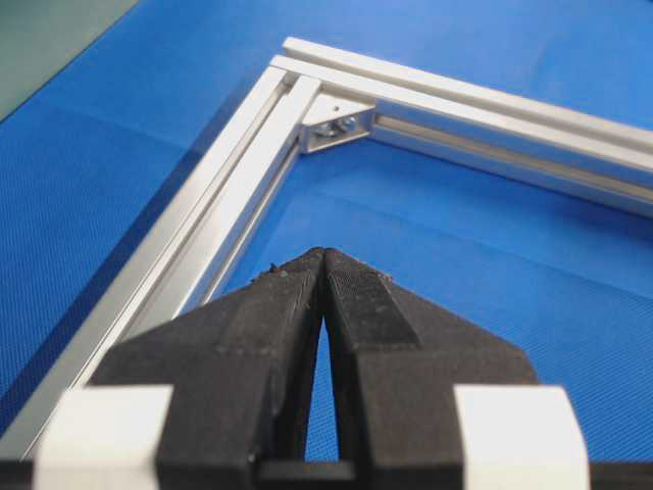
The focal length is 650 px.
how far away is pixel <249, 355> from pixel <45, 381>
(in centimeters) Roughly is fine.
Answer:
Looks like 17 centimeters.
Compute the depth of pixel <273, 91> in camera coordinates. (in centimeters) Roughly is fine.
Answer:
Roughly 32 centimeters from the viewpoint.
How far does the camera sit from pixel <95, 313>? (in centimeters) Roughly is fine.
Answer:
I'd estimate 24 centimeters.
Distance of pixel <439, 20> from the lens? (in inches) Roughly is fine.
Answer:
16 inches or so.
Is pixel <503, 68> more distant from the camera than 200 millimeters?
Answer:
Yep.
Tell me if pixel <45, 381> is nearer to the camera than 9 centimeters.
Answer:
Nope.
